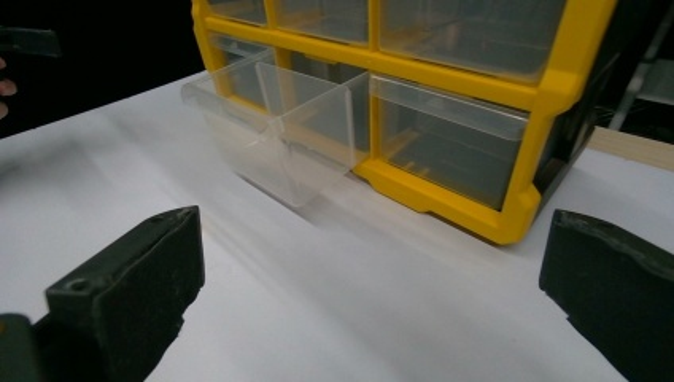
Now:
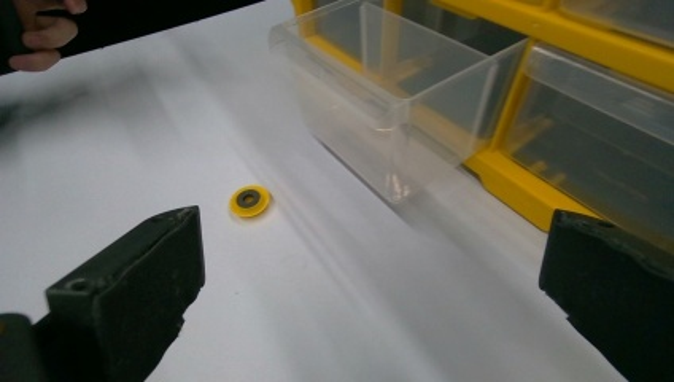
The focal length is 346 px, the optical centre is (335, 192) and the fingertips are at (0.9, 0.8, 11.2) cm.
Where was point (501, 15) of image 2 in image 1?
[348, 58]
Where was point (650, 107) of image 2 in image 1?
[441, 102]
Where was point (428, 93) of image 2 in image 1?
[295, 112]
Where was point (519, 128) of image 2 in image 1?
[390, 140]
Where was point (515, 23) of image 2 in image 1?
[358, 62]
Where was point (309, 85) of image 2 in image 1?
[220, 127]
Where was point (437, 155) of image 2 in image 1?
[328, 167]
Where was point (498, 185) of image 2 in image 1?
[381, 184]
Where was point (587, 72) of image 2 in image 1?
[402, 86]
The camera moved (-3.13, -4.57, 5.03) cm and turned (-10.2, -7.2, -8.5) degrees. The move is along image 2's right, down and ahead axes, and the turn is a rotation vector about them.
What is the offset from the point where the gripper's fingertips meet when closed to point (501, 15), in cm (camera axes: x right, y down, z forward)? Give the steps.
Same point in image 1: (348, 58)
Lens distortion: small
With the camera's turn undone = (348, 58) rotated by (10.2, 7.2, 8.5) degrees = (422, -15)
Shift in x = 422 - 501 = -79 px
Pixels from centre = 422 - 335 = 87 px
Depth = (focal length × move right - pixels from centre × move ahead) / shift = (346 × (-3.13) - 87 × 5.03) / (-79) = (-1082.98 - 437.61) / (-79) = -1520.59 / (-79) = 19.2 cm
Right of the camera = (x - centre x) × depth / focal length = (501 - 335) × 19.2 / 346 = 9.2 cm
Down from the camera = (y - centre y) × depth / focal length = (15 - 192) × 19.2 / 346 = -9.8 cm
From the fingertips = (right, down, depth) - fingertips = (9.2, -9.8, 19.2) - (0.9, 0.8, 11.2) = (8.3, -10.6, 8.0) cm
Between the fingers? no
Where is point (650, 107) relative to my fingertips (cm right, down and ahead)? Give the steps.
Same point in image 1: (441, 102)
Lens distortion: small
With the camera's turn undone = (441, 102) rotated by (10.2, 7.2, 8.5) degrees = (518, 48)
Shift in x = 518 - 650 = -132 px
Pixels from centre = 518 - 335 = 183 px
Depth = (focal length × move right - pixels from centre × move ahead) / shift = (346 × (-3.13) - 183 × 5.03) / (-132) = (-1082.98 - 920.49) / (-132) = -2003.47 / (-132) = 15.2 cm
Right of the camera ≈ 14.0 cm
Down from the camera ≈ -3.7 cm
From the fingertips = (right, down, depth) - fingertips = (14.0, -3.7, 15.2) - (0.9, 0.8, 11.2) = (13.1, -4.5, 4.0) cm
Between the fingers? no
